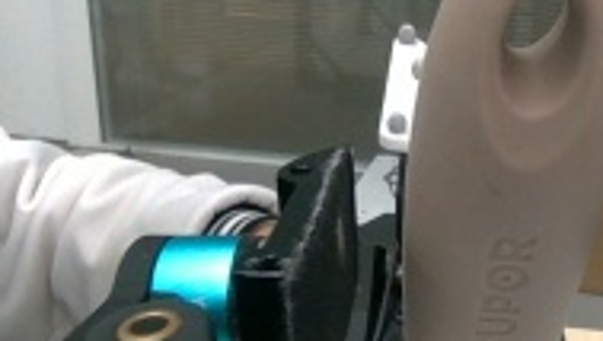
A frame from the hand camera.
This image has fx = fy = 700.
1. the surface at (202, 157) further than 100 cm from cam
Yes
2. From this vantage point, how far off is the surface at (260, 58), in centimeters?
271.6 cm
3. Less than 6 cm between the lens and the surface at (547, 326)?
No
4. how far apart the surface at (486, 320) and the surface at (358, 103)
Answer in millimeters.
2611 mm
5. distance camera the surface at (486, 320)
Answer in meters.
0.110 m
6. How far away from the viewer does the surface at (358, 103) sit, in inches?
106.2 in
